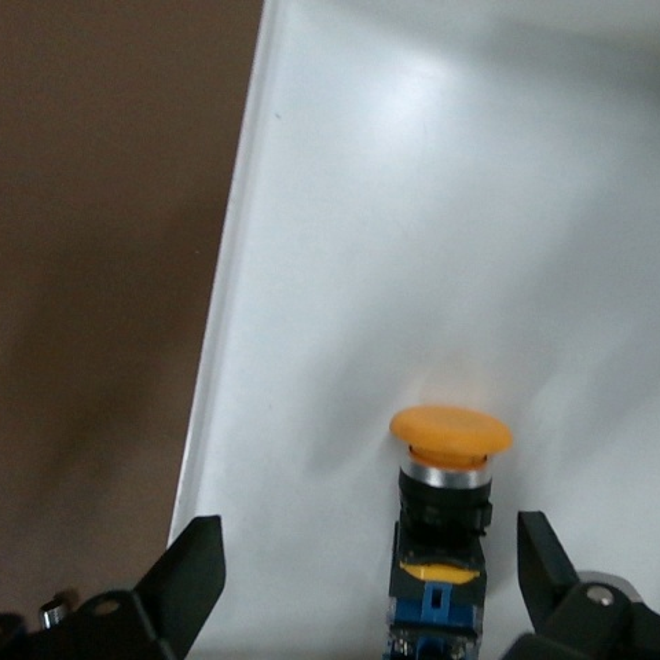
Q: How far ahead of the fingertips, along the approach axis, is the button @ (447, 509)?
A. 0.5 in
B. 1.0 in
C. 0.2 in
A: B. 1.0 in
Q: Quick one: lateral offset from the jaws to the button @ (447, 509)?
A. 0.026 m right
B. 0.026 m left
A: A. 0.026 m right
